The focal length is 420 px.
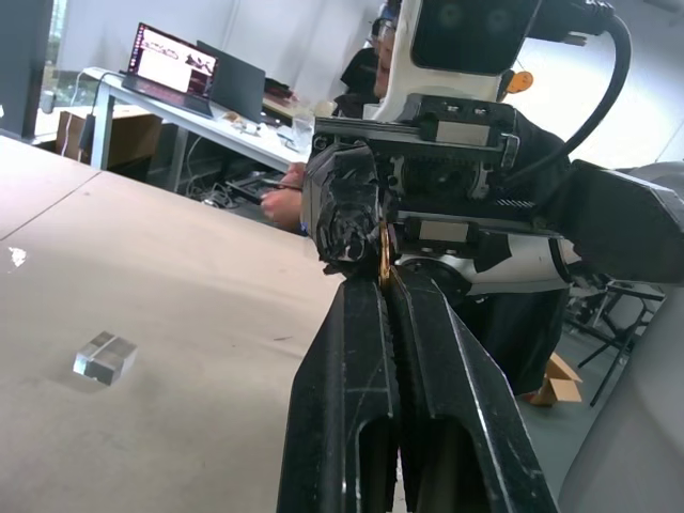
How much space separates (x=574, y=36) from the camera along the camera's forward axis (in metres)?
0.163

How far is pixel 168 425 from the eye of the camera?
0.944 feet

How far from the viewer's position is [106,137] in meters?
1.385

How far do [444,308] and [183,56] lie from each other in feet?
5.266

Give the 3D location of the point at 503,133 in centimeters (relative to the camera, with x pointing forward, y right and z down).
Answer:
(14.3, 5.5, -4.2)

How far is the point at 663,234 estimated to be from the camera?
13.1 centimetres

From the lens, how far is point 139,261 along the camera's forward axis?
1.497ft

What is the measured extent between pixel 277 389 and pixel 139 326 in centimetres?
13.1

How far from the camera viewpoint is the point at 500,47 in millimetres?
146

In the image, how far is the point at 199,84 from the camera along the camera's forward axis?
1450 mm

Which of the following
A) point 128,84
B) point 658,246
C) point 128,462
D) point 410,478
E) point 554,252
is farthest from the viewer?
point 128,84

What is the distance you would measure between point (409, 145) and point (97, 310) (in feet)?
1.071

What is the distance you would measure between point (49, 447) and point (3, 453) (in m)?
0.021

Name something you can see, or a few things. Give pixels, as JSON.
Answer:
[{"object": "small clear plastic block", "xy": [104, 356]}]

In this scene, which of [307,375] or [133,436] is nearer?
[307,375]

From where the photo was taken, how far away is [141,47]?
1376 millimetres

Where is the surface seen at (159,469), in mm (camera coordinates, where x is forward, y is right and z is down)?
(258, -113, 133)

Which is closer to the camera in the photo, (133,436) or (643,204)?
(643,204)
